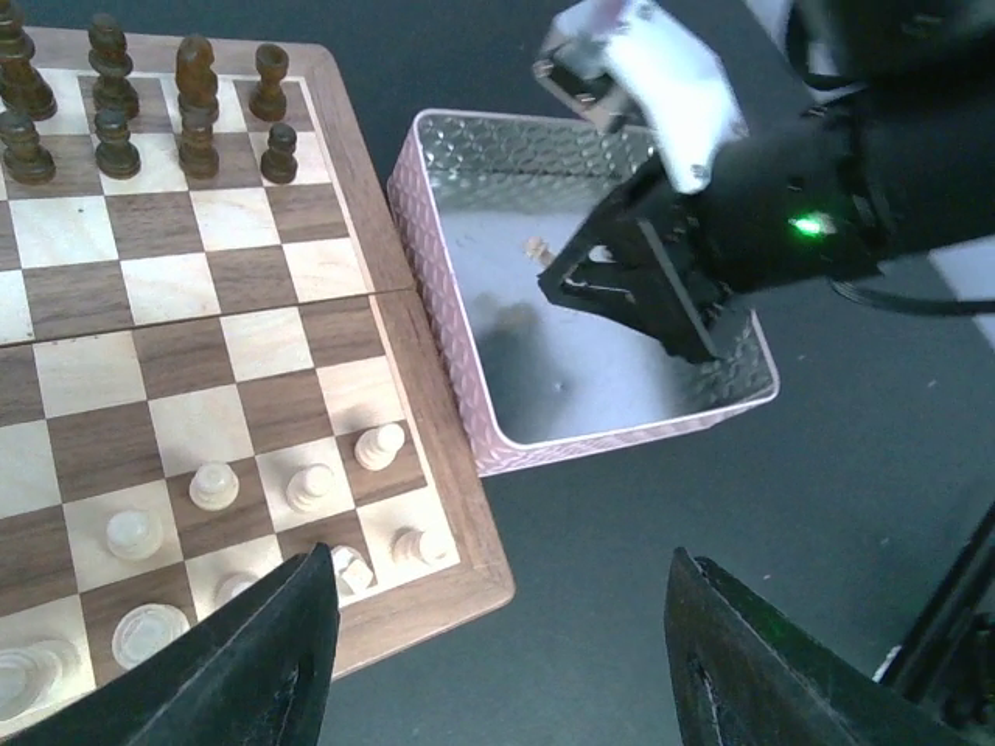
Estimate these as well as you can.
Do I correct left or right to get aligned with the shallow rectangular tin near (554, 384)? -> Right.
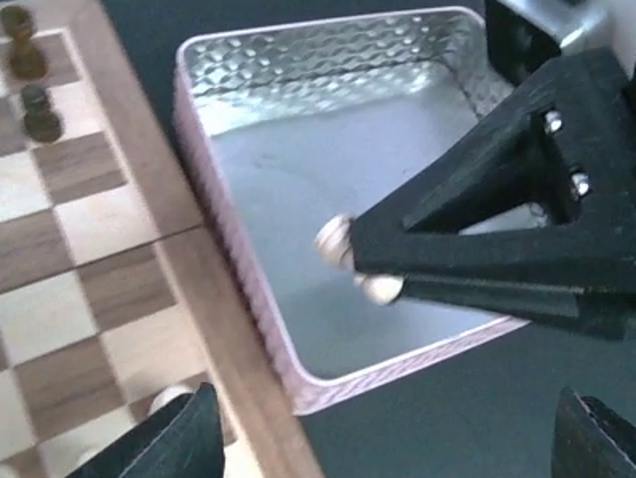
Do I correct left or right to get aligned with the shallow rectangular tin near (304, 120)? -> Left.
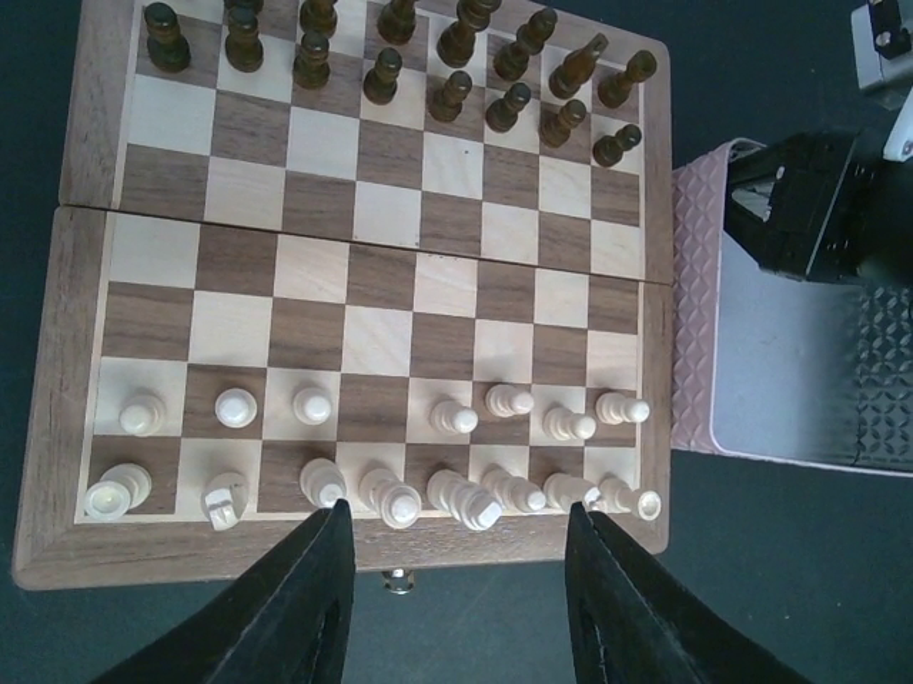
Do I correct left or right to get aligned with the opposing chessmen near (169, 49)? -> Left.
